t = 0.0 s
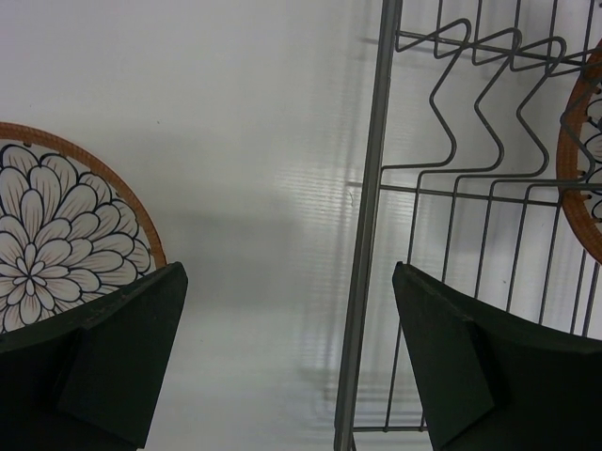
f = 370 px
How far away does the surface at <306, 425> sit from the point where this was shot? 301 mm
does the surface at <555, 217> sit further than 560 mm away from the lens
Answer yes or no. no
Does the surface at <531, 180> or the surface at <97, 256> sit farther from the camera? the surface at <531, 180>
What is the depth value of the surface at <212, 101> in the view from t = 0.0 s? 266 mm
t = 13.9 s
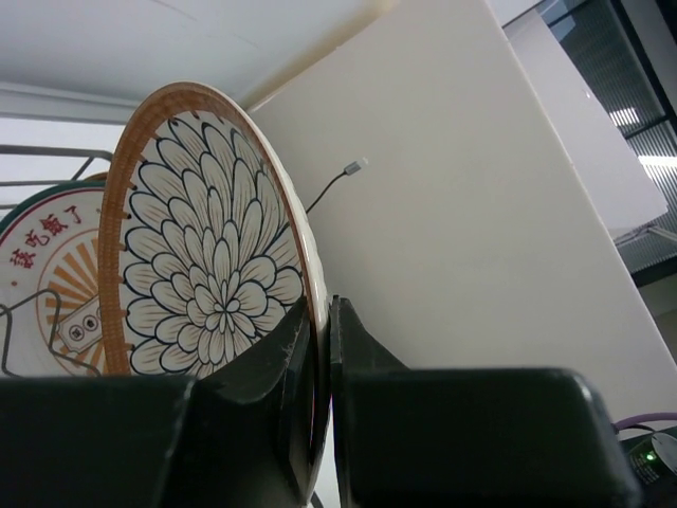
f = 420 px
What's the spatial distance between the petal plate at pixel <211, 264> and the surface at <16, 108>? 420 mm
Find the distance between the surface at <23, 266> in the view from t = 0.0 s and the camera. 255 mm
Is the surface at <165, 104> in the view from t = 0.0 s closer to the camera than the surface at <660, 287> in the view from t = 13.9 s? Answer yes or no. yes
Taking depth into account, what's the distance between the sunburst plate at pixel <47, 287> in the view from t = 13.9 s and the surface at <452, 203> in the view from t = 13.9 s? 745 mm
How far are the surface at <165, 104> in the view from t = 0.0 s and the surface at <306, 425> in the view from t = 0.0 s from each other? 273 mm
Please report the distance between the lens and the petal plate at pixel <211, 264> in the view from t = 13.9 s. 200 mm
